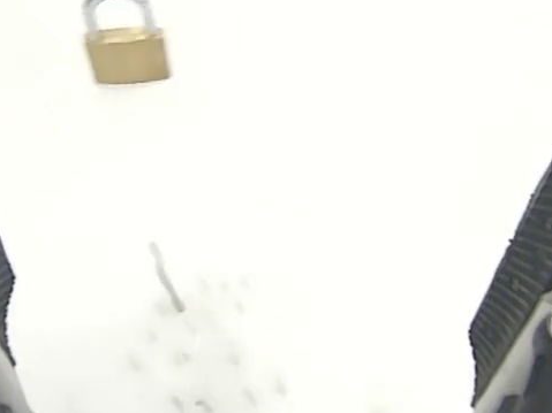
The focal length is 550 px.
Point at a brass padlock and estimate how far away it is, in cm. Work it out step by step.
Pixel: (123, 55)
Endpoints: (85, 41), (159, 28)
Size in the image = sqrt((159 - 85)^2 + (41 - 28)^2) = 75 px
Actual size ≈ 4.0 cm
Depth = focal length * actual size / size in the image = 550 * 4.0 / 75 = 29.3 cm
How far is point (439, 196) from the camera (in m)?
0.26
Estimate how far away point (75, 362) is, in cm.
21.9
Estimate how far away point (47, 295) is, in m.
0.24
